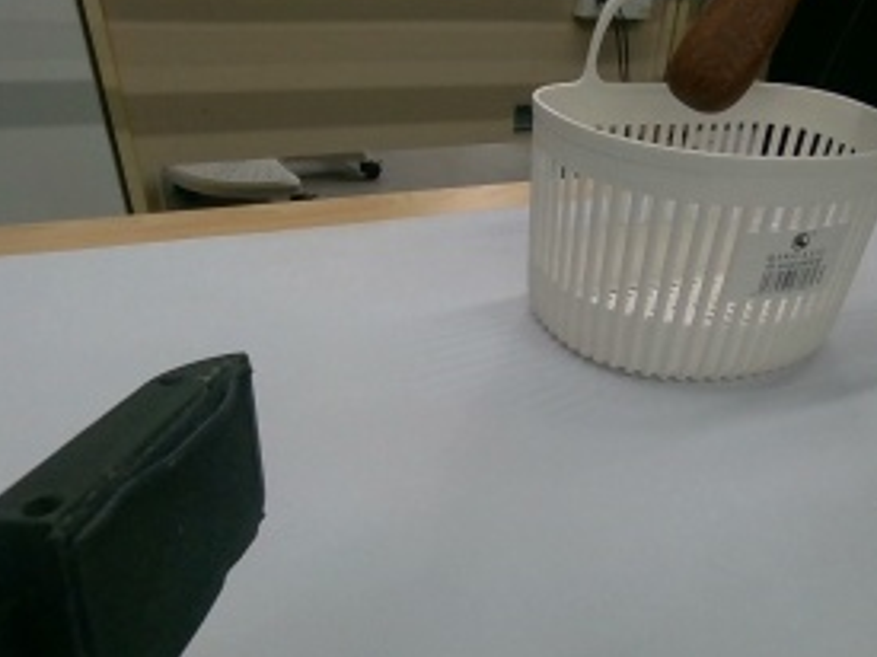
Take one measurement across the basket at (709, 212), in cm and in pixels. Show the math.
Physical size ≈ 15.6 cm
Edges: (556, 86), (840, 307)
Size in the image = √((840 - 556)² + (307 - 86)²) = 360 px
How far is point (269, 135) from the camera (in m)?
1.366
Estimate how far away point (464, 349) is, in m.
0.308
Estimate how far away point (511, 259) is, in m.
0.389
